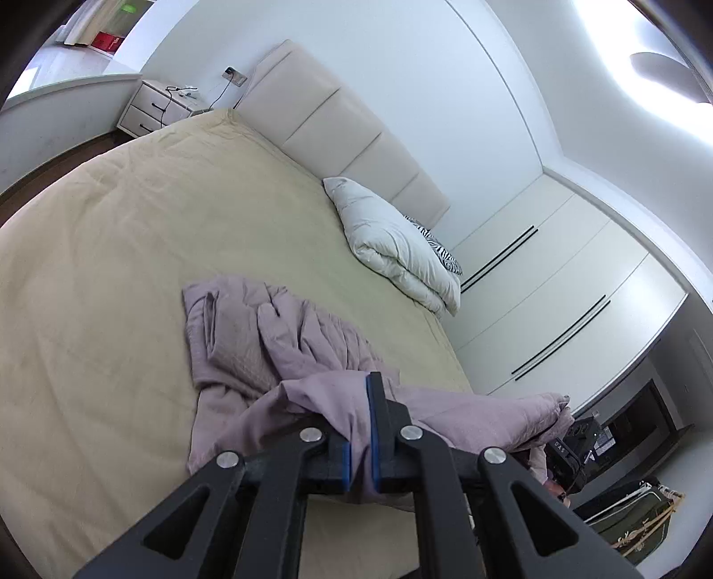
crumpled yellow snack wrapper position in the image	not found
pixel (x=425, y=105) z distance from camera	1.57 m
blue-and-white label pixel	not in view
folded white duvet pixel	(x=401, y=250)
padded headboard (x, y)	(x=339, y=134)
